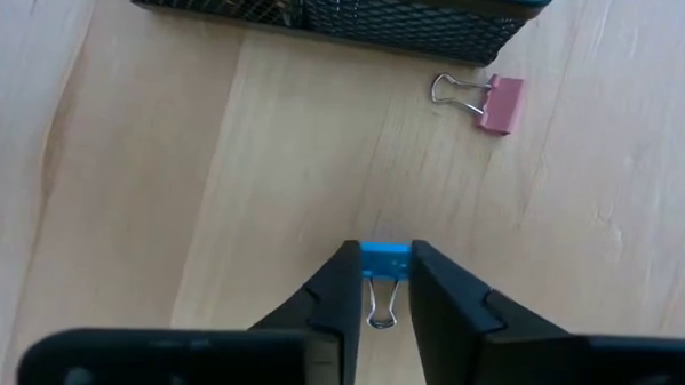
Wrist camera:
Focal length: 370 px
Measured in 3D, the distance from point (492, 313) to point (71, 206) is 11.6 cm.
The straight-line distance between point (326, 123) and point (197, 74) is 3.9 cm.
Relative to the camera, point (197, 74) sits at a depth of 10.3 cm.
The z-distance from the camera to point (326, 123) is 10.2 cm.
From the viewpoint of this photo, point (440, 263) is 8.7 cm away.
Point (71, 206) has a depth from the camera of 10.9 cm.
Relative to the camera, point (659, 75) sits at a depth of 9.5 cm.
From the lens, point (492, 313) is about 6.3 cm away.
